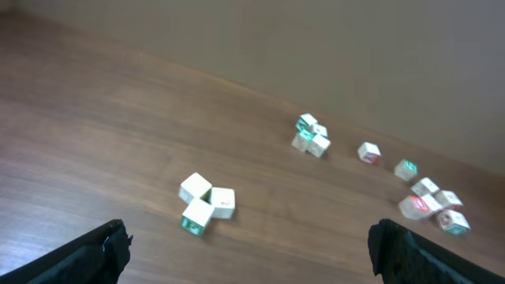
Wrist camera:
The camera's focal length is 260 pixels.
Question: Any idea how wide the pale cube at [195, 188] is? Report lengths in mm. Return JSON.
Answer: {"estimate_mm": 39}

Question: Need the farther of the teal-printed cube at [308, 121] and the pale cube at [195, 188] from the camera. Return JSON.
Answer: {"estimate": "teal-printed cube"}

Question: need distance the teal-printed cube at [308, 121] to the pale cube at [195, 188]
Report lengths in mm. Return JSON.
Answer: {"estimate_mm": 292}

